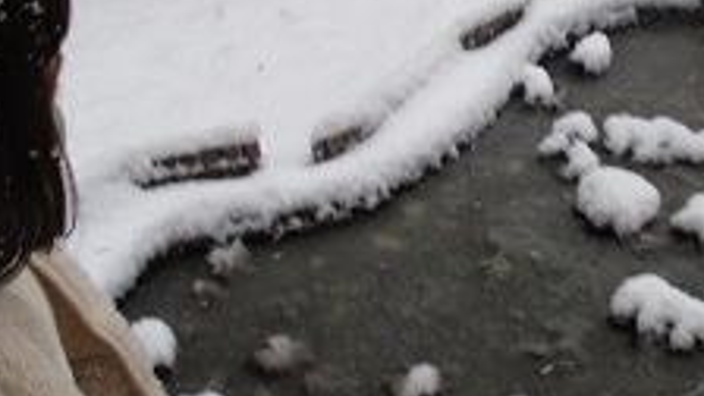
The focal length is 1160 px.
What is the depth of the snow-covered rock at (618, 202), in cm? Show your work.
Edge pixels: (574, 202), (661, 202)
Physical size ≈ 27.8 cm
Size in the image = 661 − 574 = 87 px
Distance = focal length × physical size ÷ size in the image = 1160 × 27.8 ÷ 87 = 370.7 cm
